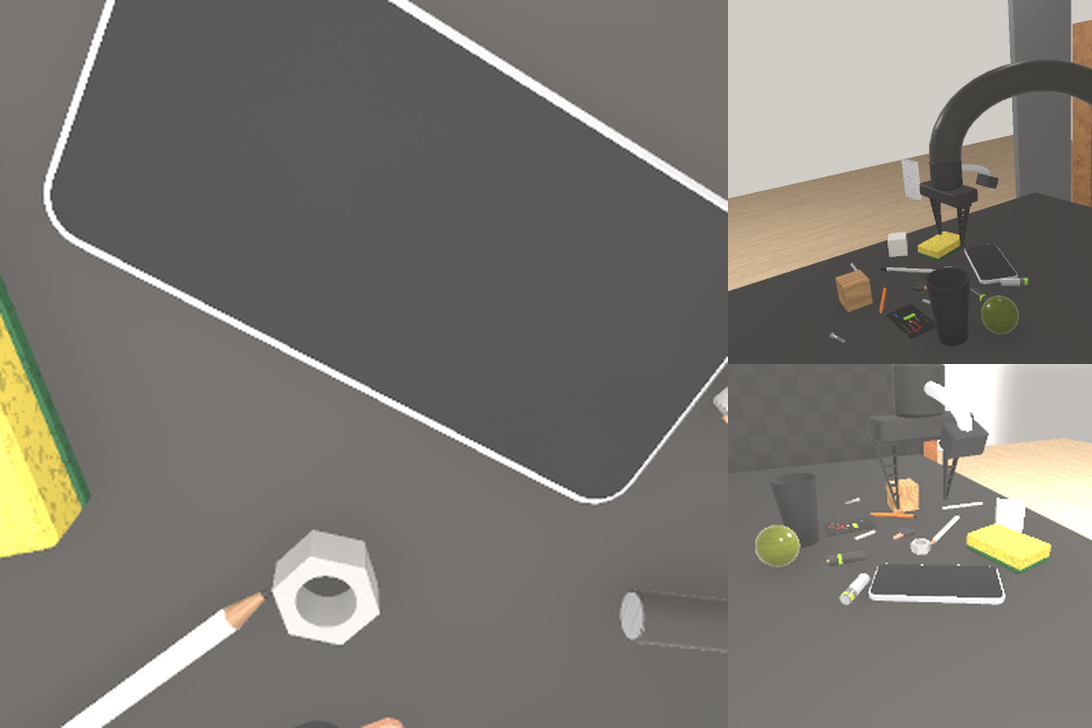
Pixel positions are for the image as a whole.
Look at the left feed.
The pencil seen at column 111, row 706 from the phone seen at column 397, row 200, distance?
About 6.5 inches
camera to the pencil seen at column 111, row 706 distance pls
About 7.6 inches
How far does the camera sit from the phone seen at column 397, row 200?
About 6.0 inches
Tell me how far into the scene the spot at column 186, row 422 sits, measured from the camera.
About 6.9 inches
Of the nut seen at column 326, row 609 and the spot at column 297, row 199, is the latter farther from the camera?
No
Of the spot at column 26, row 309 and the spot at column 482, row 727, which sits deeper in the scene?
The spot at column 482, row 727
What's the range from the camera to the spot at column 455, row 676?
About 7.9 inches
If I'm looking through this camera, how far away is the spot at column 249, row 235?
About 6.0 inches
